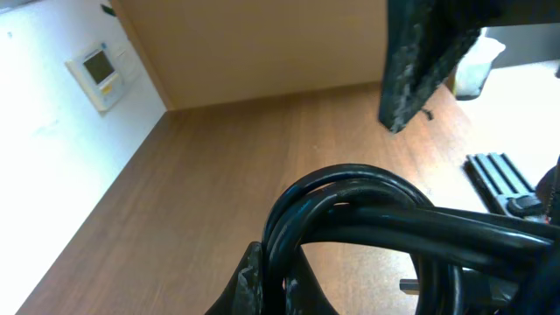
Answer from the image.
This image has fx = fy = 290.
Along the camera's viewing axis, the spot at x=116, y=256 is 0.496m out.
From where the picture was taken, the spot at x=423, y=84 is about 0.126m away.
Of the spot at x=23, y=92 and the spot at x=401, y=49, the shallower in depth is the spot at x=401, y=49.
